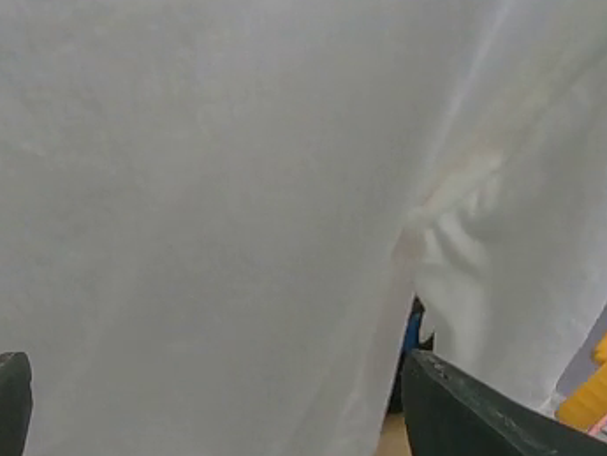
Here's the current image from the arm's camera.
farther object (point (447,372) | point (504,428)) = Point (447,372).
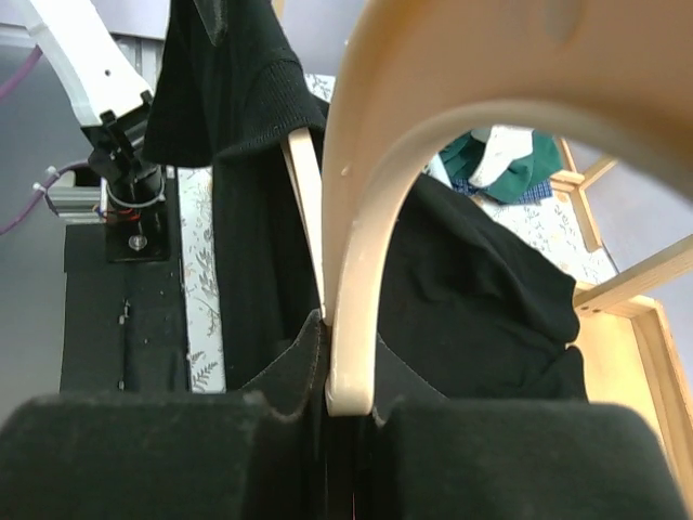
farther object (point (573,235) | point (187,236)) = Point (573,235).
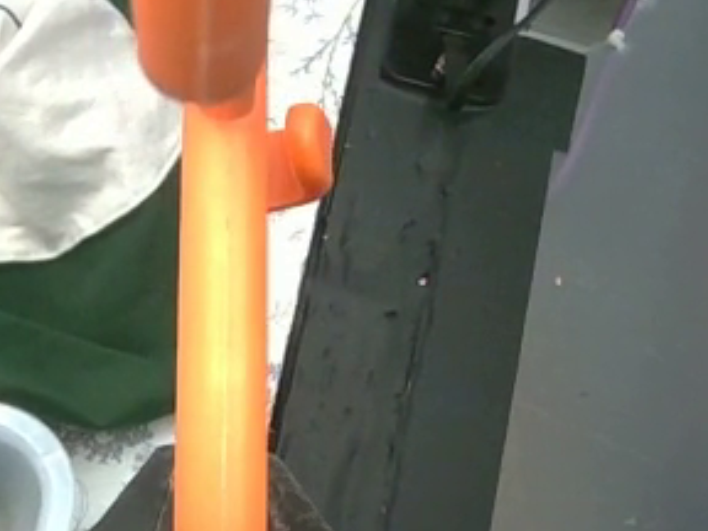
farther object (point (207,57) | point (574,357)) = Point (574,357).
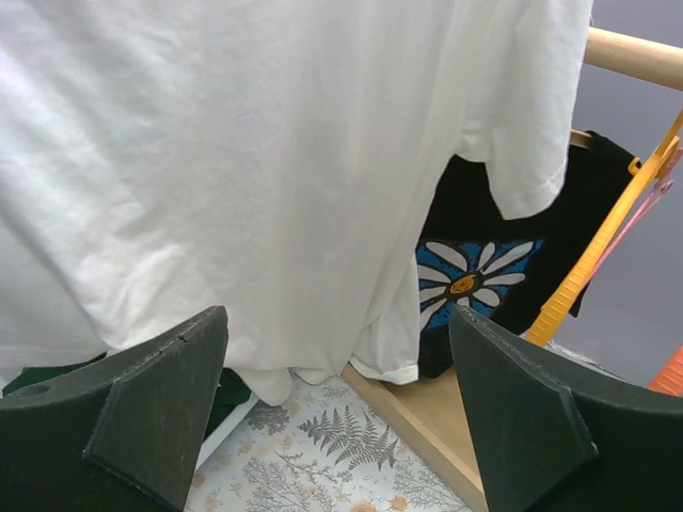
farther object (point (507,462) | point (410,322)) = Point (410,322).
